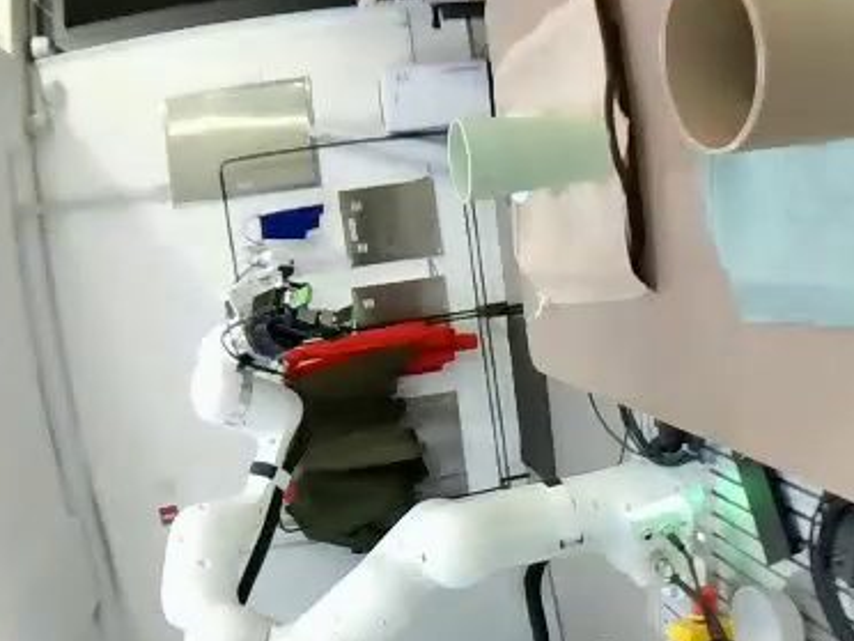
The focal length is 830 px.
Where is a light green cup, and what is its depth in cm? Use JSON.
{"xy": [508, 155], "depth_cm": 76.3}
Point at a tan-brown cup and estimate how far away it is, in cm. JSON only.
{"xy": [777, 60], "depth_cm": 28.8}
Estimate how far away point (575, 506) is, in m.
1.112
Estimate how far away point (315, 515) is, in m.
4.330
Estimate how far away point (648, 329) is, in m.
0.836
